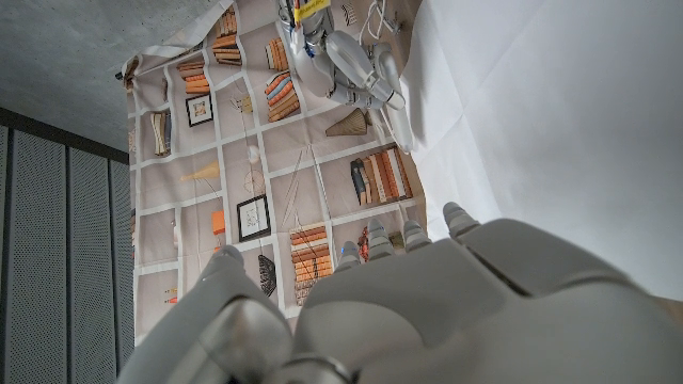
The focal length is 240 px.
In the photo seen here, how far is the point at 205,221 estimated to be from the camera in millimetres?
714

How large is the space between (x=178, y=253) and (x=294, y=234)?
1.183ft

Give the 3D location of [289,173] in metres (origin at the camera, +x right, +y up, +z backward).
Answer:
(-0.136, 0.067, -0.697)

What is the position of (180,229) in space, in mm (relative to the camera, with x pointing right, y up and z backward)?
(-473, -89, -724)

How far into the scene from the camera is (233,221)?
2.285ft

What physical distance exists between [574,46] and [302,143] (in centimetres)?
63.3

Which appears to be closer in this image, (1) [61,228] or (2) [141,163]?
(2) [141,163]

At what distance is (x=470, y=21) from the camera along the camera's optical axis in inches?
7.97

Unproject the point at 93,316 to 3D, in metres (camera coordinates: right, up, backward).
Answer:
(-1.153, -0.516, -1.128)

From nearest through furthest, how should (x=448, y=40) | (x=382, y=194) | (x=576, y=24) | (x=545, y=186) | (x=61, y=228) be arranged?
(x=576, y=24) < (x=545, y=186) < (x=448, y=40) < (x=382, y=194) < (x=61, y=228)

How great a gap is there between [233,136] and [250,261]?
0.374m

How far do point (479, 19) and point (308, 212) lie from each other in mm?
534

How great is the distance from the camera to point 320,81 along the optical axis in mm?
300

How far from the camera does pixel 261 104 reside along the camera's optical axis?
2.526 ft

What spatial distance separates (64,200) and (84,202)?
0.257ft

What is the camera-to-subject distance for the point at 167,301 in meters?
0.678

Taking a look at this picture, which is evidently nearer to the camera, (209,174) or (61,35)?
(209,174)

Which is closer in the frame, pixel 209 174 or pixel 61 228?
pixel 209 174

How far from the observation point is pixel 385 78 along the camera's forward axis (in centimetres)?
31.1

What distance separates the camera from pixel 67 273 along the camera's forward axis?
1.093 m

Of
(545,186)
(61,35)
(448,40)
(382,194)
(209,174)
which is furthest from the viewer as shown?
(61,35)

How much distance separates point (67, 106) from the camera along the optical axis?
111.7cm

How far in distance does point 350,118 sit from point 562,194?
1.939 feet
